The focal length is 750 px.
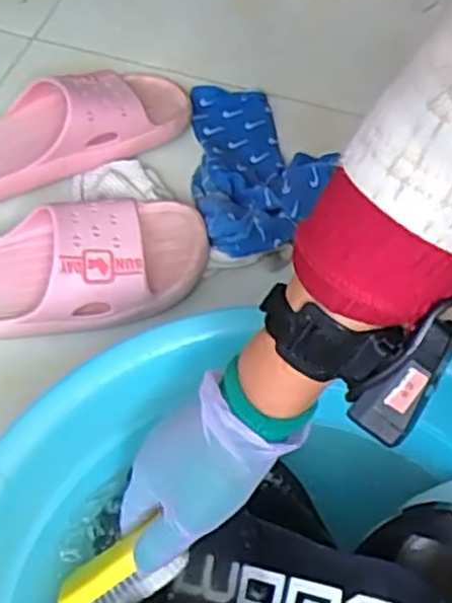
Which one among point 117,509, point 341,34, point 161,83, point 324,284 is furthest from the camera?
point 341,34

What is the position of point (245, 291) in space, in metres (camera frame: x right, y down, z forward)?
(0.018, -0.009, 0.679)

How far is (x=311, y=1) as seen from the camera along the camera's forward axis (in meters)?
0.910

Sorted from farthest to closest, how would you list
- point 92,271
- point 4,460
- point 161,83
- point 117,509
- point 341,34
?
point 341,34 > point 161,83 > point 92,271 > point 117,509 > point 4,460

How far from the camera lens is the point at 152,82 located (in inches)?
30.30

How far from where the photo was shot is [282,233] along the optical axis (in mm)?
662

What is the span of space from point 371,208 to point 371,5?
64.1 centimetres

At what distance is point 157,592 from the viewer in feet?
1.586

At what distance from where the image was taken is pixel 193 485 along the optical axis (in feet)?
1.448

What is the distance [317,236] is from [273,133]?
0.414 metres

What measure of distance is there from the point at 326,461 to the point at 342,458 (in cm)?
1.1

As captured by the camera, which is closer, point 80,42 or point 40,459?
point 40,459

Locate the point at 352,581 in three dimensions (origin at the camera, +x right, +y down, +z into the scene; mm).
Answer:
(72, 160, 436)

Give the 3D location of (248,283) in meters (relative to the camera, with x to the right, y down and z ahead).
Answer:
(0.021, -0.017, 0.680)

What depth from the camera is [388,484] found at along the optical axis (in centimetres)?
52.6

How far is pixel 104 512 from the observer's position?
20.15 inches

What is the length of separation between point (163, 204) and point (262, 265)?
10.5 centimetres

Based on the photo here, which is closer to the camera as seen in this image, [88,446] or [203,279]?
[88,446]

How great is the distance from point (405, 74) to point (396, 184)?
0.053 metres

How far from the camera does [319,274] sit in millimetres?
375

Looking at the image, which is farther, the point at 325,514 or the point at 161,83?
the point at 161,83

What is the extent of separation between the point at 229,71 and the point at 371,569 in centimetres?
57.1

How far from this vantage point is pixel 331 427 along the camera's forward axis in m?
0.544
